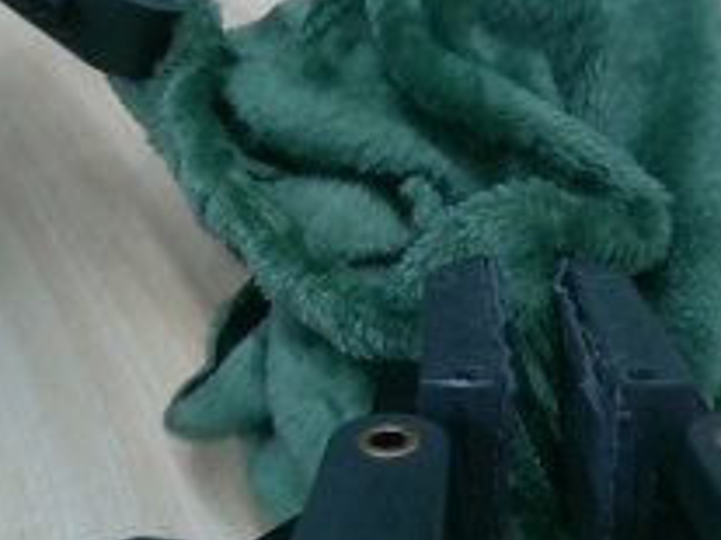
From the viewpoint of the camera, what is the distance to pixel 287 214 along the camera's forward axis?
13.2 centimetres

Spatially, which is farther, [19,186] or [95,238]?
[19,186]

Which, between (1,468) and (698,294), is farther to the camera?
(1,468)

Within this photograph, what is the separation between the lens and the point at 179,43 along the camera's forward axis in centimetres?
16.8

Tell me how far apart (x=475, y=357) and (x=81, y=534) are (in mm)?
137

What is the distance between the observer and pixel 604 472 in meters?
0.07

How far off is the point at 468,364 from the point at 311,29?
0.320 ft

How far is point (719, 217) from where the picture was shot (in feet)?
0.32

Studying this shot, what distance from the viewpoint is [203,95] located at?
157mm

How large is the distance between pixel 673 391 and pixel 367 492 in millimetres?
31

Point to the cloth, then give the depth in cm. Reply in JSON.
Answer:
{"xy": [485, 78], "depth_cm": 11.1}

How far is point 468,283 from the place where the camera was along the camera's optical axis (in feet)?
0.31

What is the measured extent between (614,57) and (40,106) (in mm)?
231

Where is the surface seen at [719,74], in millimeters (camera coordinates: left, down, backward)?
(-53, -29, -105)

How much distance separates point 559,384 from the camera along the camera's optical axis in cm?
9.0

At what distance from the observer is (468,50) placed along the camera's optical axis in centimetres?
12.1

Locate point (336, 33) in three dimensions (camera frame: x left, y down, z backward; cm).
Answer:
(0.4, -4.6, -14.8)
